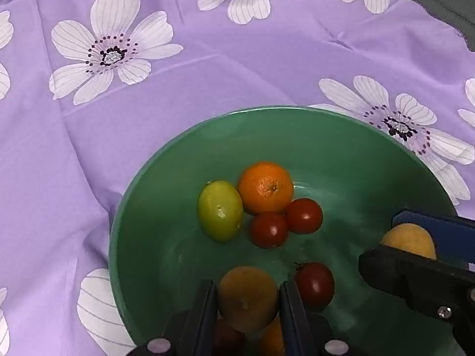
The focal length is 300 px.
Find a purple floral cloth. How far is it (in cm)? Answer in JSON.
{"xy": [5, 143], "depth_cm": 30.8}
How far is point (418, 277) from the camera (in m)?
0.087
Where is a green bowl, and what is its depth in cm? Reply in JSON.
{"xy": [341, 163], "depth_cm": 23.0}
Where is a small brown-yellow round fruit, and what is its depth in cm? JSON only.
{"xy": [246, 288], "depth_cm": 11.1}
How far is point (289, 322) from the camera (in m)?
0.092
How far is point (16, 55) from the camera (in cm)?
31.7
